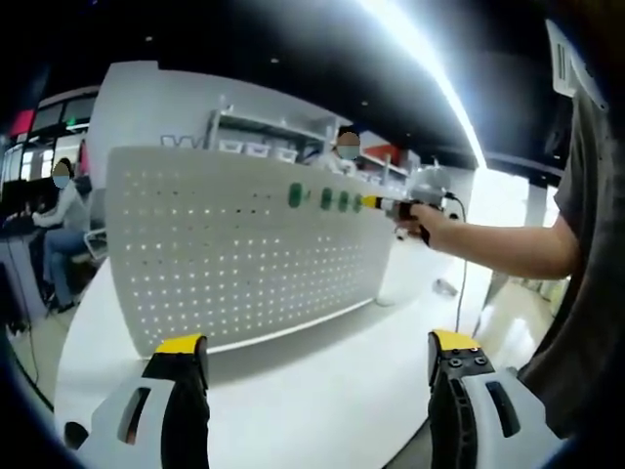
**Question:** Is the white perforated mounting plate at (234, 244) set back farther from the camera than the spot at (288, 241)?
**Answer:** No.

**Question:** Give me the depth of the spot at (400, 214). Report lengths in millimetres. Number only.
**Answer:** 380

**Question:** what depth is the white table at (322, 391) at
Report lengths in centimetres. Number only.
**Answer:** 30.1

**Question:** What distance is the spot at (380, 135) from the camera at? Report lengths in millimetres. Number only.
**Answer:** 4032

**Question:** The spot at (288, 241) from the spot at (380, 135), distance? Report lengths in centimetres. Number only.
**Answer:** 455.7

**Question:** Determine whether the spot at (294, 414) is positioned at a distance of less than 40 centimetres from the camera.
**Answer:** Yes.

